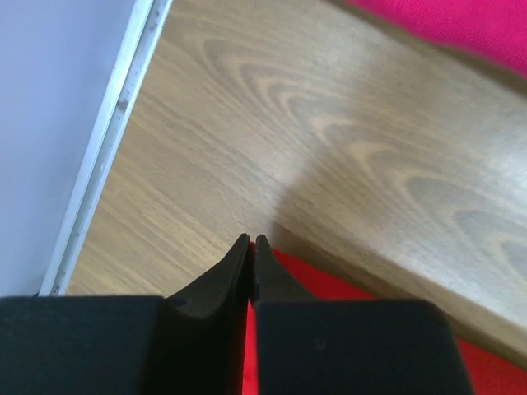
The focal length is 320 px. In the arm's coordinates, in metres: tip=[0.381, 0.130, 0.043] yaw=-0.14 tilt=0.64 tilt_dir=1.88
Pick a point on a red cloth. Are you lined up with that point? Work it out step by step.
Red cloth: pixel (495, 376)
Spot straight below the gripper: (271, 220)
Offset right in the image ≈ 0.115 m
Offset up in the image ≈ -0.063 m
Image right, in the arm's axes = (cos(yaw), sin(yaw)) = (cos(-0.14), sin(-0.14)) = (0.990, -0.140)
Image up, in the arm's axes = (-sin(yaw), cos(yaw)) = (0.140, 0.990)
Move = offset right × image right + offset up × image up = 0.115 × (0.990, -0.140) + (-0.063) × (0.140, 0.990) = (0.105, -0.078) m
New position = tip + move = (0.381, 0.130) + (0.105, -0.078) = (0.486, 0.052) m
Distance to move = √(0.105² + (-0.078)²) = 0.131 m
Lined up (within 0.02 m)? 0.131 ≥ 0.02, so no
